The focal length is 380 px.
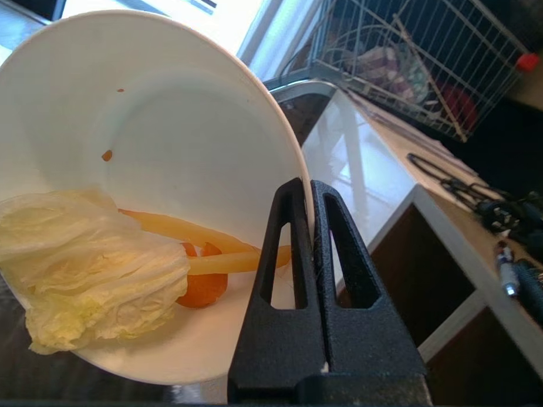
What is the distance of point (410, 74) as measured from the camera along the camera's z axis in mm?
972

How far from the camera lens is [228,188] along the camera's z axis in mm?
180

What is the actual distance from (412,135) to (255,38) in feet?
2.711

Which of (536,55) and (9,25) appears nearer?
(536,55)

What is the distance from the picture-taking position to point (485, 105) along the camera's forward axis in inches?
39.29

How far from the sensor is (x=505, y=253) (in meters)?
0.356

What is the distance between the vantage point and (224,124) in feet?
0.552

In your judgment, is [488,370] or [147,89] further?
[488,370]

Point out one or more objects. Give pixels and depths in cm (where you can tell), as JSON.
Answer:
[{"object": "scraps", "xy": [76, 268]}, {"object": "dish", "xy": [134, 110], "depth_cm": 17.5}]

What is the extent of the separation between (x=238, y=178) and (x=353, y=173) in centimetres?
53.1

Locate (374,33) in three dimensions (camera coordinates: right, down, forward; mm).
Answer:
(258, -428, 941)

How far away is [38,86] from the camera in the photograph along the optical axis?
156 millimetres

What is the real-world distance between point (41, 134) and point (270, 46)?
1388mm

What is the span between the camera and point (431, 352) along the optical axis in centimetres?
35.0

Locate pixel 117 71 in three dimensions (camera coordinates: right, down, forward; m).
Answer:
(-0.065, -0.056, 0.159)

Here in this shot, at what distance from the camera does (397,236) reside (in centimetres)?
48.8

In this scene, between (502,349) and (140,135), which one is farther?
(502,349)
